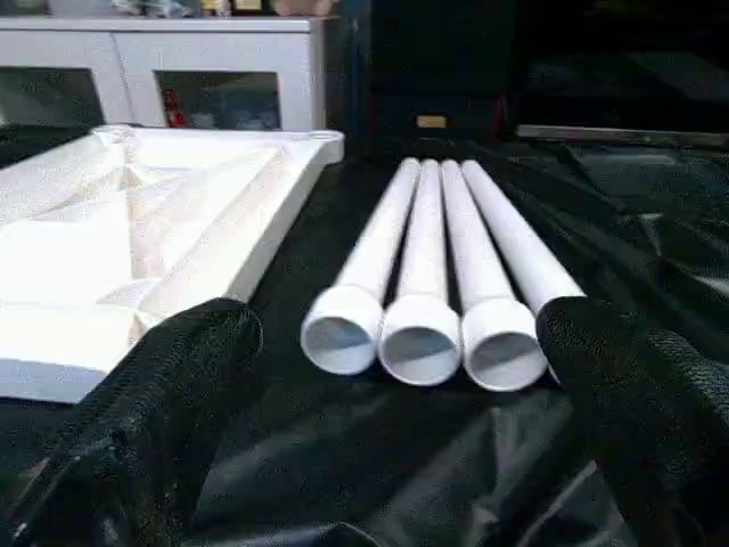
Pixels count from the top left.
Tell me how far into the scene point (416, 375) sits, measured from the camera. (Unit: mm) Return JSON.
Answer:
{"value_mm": 332}
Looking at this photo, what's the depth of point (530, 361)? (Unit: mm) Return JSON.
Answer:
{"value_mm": 323}
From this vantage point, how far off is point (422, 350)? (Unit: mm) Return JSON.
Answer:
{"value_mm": 333}
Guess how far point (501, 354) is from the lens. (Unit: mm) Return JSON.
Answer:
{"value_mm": 325}
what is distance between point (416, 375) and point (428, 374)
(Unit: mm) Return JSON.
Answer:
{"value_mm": 9}
